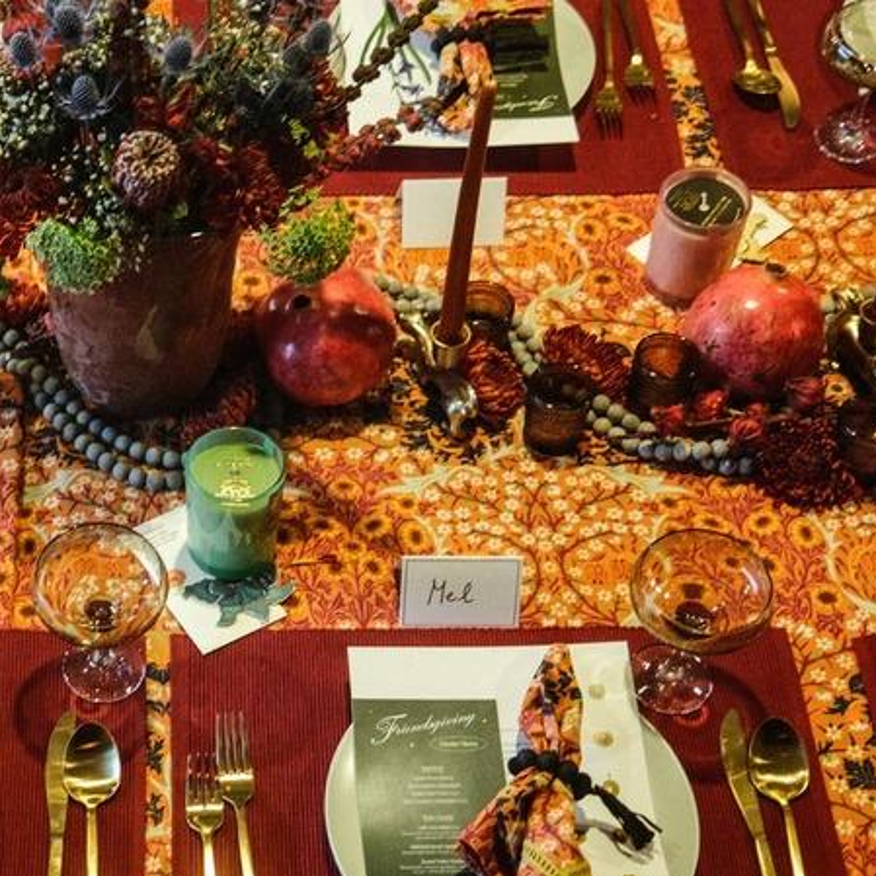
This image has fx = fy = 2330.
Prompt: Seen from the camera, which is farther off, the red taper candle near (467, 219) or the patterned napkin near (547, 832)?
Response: red taper candle

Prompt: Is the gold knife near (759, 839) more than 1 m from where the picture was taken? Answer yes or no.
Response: Yes

